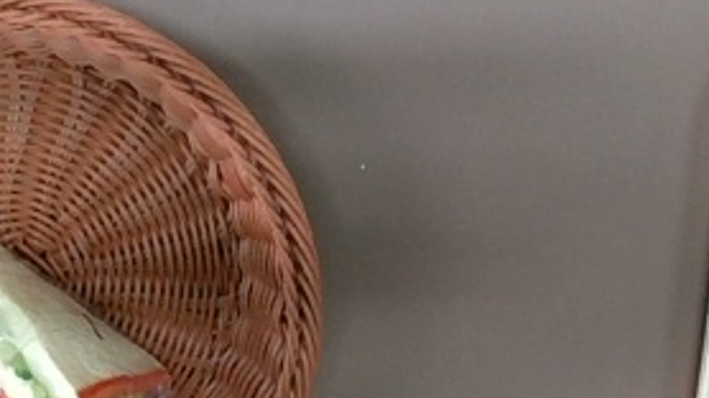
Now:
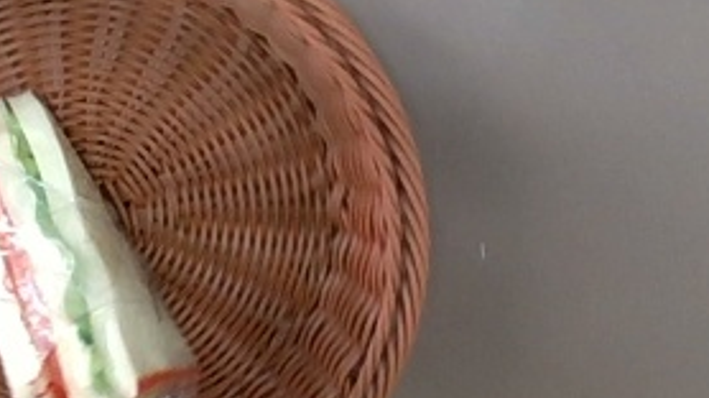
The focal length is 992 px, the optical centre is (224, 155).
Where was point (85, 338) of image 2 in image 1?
[23, 374]
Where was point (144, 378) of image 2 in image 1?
[84, 389]
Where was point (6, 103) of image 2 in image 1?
out of view
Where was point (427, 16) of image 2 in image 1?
out of view
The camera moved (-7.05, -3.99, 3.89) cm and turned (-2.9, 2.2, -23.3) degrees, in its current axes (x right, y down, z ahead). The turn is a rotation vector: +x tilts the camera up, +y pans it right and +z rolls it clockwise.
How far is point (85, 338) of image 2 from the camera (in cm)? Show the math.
In image 1: (23, 374)
Lens distortion: small
With the camera's turn undone = (23, 374) rotated by (2.9, -2.2, 23.3) degrees = (-75, 220)
Shift in x = -75 − 85 = -160 px
Pixels from centre = -75 − 224 = -299 px
Depth = (focal length × move right − pixels from centre × move ahead) ÷ shift = (992 × (-7.05) − (-299) × 3.89) ÷ (-160) = (-6993.6 − (-1163.11)) ÷ (-160) = -5830.49 ÷ (-160) = 36.4 cm
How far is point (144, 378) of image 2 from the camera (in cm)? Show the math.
In image 1: (84, 389)
Lens distortion: small
With the camera's turn undone = (84, 389) rotated by (2.9, -2.2, 23.3) degrees = (-24, 258)
Shift in x = -24 − 144 = -168 px
Pixels from centre = -24 − 224 = -248 px
Depth = (focal length × move right − pixels from centre × move ahead) ÷ shift = (992 × (-7.05) − (-248) × 3.89) ÷ (-168) = (-6993.6 − (-964.72)) ÷ (-168) = -6028.88 ÷ (-168) = 35.9 cm
